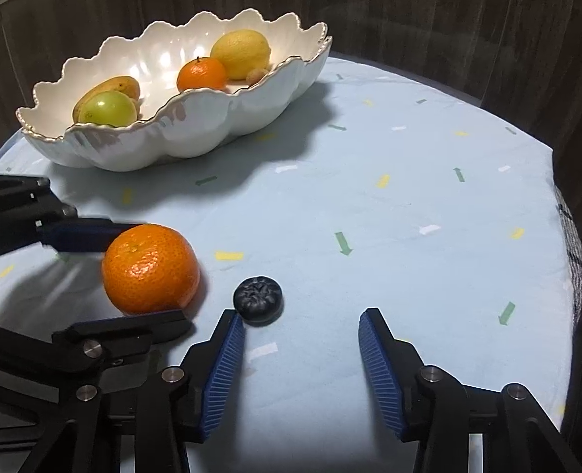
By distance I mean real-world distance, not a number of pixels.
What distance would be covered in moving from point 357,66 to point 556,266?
31.1 cm

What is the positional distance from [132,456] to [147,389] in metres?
0.06

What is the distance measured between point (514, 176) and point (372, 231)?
14.0cm

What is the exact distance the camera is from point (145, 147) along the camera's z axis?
0.15 meters

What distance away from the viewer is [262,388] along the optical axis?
0.362 feet

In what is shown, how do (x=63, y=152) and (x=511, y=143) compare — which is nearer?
(x=63, y=152)

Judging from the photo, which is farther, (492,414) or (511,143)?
(511,143)

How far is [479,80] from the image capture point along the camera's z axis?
392 millimetres

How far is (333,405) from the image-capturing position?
0.10 meters

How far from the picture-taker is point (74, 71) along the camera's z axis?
0.770ft

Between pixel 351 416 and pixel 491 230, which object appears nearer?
pixel 351 416

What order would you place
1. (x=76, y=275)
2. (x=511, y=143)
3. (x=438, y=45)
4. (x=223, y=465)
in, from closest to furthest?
1. (x=223, y=465)
2. (x=76, y=275)
3. (x=511, y=143)
4. (x=438, y=45)

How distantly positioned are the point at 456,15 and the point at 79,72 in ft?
1.76

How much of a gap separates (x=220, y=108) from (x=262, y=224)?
68mm

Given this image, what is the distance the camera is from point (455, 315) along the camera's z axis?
125mm

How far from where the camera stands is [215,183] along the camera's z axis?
7.51 inches

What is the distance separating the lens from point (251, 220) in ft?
0.55

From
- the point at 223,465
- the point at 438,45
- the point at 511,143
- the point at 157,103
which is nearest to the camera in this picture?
the point at 223,465

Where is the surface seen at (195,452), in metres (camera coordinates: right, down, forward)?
(-0.038, 0.083, 0.092)

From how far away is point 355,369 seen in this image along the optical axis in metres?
0.11

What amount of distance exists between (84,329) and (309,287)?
9.9 centimetres

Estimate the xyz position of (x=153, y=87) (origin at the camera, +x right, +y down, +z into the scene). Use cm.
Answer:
(-15.7, -16.9, 29.0)

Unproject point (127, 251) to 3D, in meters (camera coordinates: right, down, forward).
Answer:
(-0.069, 0.006, 0.115)
